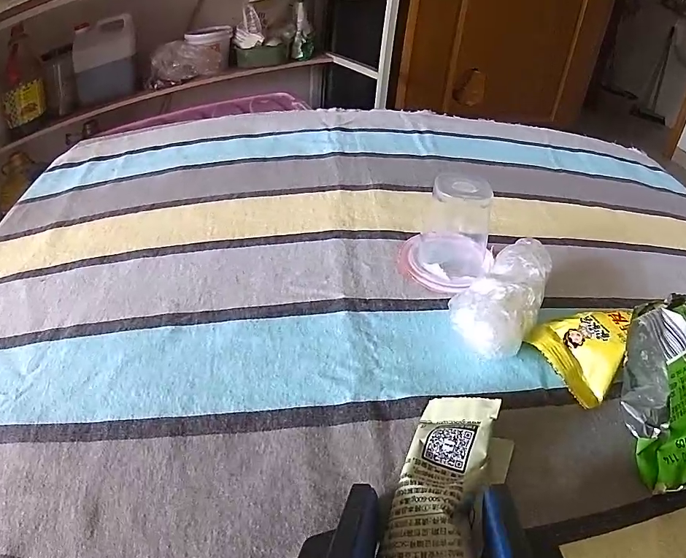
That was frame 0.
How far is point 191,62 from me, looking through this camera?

In this image, the depth of point 191,62 is roughly 99.7 centimetres.

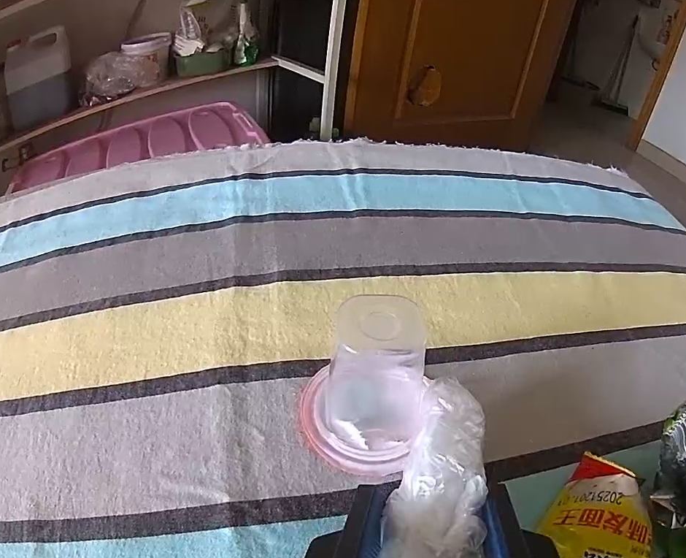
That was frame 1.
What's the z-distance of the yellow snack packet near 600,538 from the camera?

The yellow snack packet near 600,538 lies at roughly 8.8 centimetres from the camera.

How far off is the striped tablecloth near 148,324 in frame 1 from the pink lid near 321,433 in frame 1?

The segment joining the pink lid near 321,433 in frame 1 and the striped tablecloth near 148,324 in frame 1 has a length of 9.0 centimetres.

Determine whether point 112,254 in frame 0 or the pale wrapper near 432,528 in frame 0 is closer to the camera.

Depth-wise, of point 112,254 in frame 0 and the pale wrapper near 432,528 in frame 0, the nearer is the pale wrapper near 432,528 in frame 0.

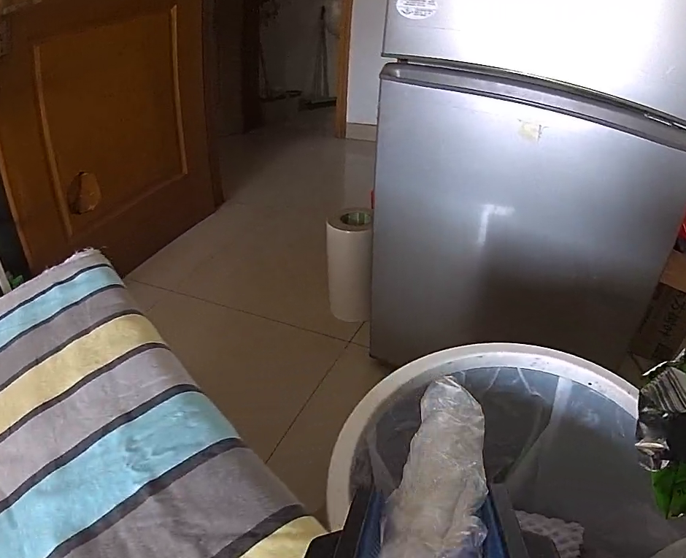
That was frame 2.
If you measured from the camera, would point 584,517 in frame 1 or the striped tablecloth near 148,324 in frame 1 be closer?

Depth-wise, of point 584,517 in frame 1 and the striped tablecloth near 148,324 in frame 1, the nearer is point 584,517 in frame 1.

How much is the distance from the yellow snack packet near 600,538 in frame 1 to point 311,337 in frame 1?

The distance separating the yellow snack packet near 600,538 in frame 1 and point 311,337 in frame 1 is roughly 12.3 centimetres.

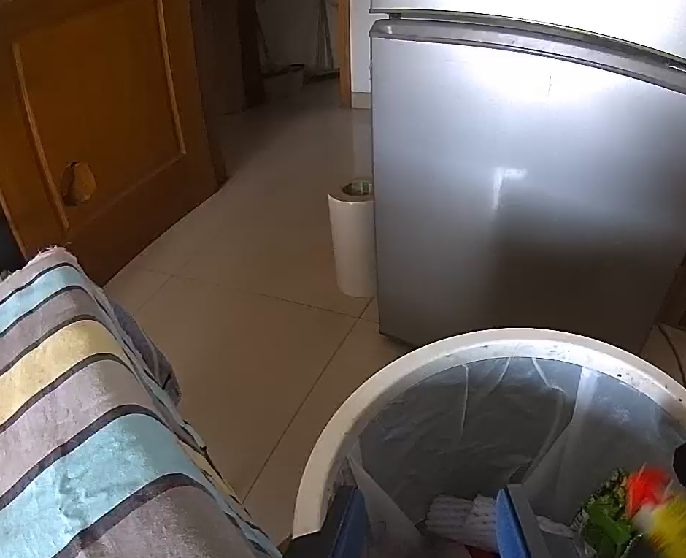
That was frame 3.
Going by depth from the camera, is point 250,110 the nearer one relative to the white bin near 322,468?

no

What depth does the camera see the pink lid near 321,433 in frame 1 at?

From where the picture was taken, the pink lid near 321,433 in frame 1 is about 13.8 centimetres away.

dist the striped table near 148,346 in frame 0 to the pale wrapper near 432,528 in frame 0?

distance from the striped table near 148,346 in frame 0 to the pale wrapper near 432,528 in frame 0 is roughly 12.9 centimetres

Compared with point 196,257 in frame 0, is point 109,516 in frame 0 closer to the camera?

yes

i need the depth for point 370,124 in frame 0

Looking through the camera, point 370,124 in frame 0 is about 35.9 centimetres away.

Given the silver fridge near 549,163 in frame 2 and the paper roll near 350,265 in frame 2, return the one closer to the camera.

Weighing the silver fridge near 549,163 in frame 2 against the paper roll near 350,265 in frame 2 for camera distance, the nearer is the silver fridge.

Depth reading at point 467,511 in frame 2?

The estimated depth of point 467,511 in frame 2 from the camera is 9.5 centimetres.

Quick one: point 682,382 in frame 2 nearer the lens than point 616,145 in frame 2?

yes

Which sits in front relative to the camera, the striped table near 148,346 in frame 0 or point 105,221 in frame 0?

The nearer to the camera, of the striped table near 148,346 in frame 0 and point 105,221 in frame 0, is the striped table near 148,346 in frame 0.

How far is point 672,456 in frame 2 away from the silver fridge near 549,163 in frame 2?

The silver fridge near 549,163 in frame 2 lies at a distance from point 672,456 in frame 2 of about 52.6 centimetres.

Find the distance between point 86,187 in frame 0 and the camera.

Point 86,187 in frame 0 appears at a camera distance of 29.1 centimetres.

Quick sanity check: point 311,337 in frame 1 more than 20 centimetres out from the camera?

no

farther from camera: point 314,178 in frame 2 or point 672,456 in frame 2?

Out of point 314,178 in frame 2 and point 672,456 in frame 2, the one further from the camera is point 314,178 in frame 2.

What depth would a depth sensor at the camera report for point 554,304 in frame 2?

The range from the camera to point 554,304 in frame 2 is 66.8 centimetres.

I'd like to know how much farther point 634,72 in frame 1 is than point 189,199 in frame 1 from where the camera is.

Point 634,72 in frame 1 is farther from the camera than point 189,199 in frame 1 by 253.3 centimetres.

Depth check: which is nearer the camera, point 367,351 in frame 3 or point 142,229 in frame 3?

Comparing how far point 367,351 in frame 3 and point 142,229 in frame 3 are from the camera, the nearer is point 367,351 in frame 3.

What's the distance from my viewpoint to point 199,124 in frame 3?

Point 199,124 in frame 3 appears at a camera distance of 148.3 centimetres.

